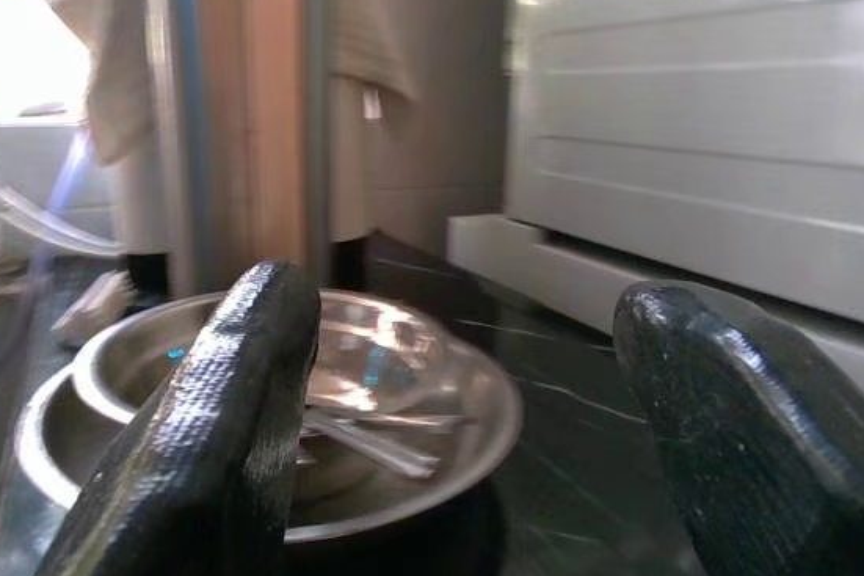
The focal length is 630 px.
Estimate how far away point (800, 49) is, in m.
0.348
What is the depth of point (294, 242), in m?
0.413
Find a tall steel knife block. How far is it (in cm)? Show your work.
Pixel: (237, 13)
Endpoints: (155, 120), (327, 106)
Apparent size = √((327 − 155)² + (120 − 106)²) = 173 px
Real size ≈ 10.8 cm
Distance = focal length × real size / apparent size = 630 × 10.8 / 173 = 39.3 cm
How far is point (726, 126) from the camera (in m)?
0.391
